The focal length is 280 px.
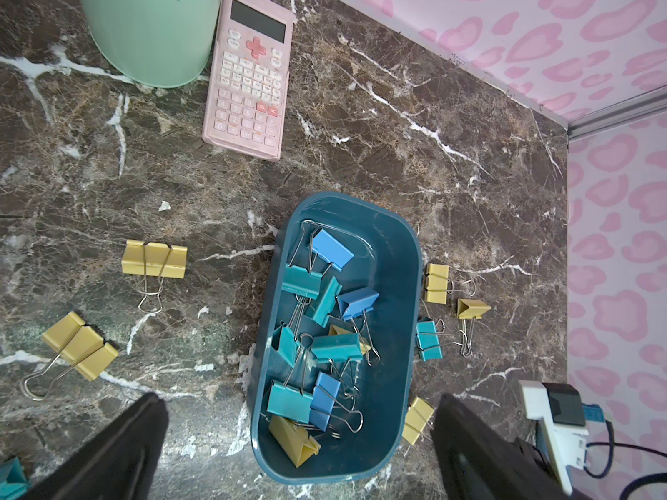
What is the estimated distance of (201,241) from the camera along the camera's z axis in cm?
26.2

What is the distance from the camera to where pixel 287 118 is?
1.039ft

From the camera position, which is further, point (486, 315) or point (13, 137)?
point (486, 315)

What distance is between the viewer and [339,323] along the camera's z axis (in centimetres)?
33.5

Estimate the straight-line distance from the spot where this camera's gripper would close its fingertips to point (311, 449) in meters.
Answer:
0.201

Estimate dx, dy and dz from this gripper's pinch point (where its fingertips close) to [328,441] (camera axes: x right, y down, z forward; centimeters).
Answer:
(0.5, 14.0, 20.3)

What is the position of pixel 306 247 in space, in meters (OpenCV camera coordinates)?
(-0.033, -0.003, 0.317)

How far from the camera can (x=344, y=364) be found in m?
0.331

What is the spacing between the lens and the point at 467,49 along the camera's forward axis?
0.496 m

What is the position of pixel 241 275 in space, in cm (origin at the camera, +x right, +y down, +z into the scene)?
(-9.7, 2.5, 28.1)

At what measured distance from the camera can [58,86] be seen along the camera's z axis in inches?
8.16

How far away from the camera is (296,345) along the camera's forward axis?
29.2 cm

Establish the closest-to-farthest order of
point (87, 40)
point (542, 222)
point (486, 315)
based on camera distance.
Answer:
point (87, 40)
point (486, 315)
point (542, 222)

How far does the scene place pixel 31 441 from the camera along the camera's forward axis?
0.618ft

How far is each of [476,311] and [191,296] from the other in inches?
15.80

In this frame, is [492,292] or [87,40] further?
[492,292]

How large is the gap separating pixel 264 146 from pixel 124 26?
13.7 cm

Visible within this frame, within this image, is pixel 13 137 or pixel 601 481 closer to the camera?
pixel 13 137

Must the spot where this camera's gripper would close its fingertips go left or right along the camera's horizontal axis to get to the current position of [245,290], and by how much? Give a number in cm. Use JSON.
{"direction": "left", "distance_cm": 8.0}

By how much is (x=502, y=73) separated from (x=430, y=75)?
191mm

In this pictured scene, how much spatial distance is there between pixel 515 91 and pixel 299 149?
0.465 m

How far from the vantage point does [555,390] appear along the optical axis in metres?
0.317

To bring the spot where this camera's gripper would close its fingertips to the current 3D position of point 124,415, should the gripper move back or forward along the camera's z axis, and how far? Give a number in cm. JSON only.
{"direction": "back", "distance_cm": 2.3}

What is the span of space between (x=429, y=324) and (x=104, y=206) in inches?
15.38

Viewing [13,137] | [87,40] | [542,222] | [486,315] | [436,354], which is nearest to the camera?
[13,137]

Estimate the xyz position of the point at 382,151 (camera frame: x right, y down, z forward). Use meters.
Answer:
(0.063, -0.124, 0.388)

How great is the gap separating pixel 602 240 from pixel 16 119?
0.937m
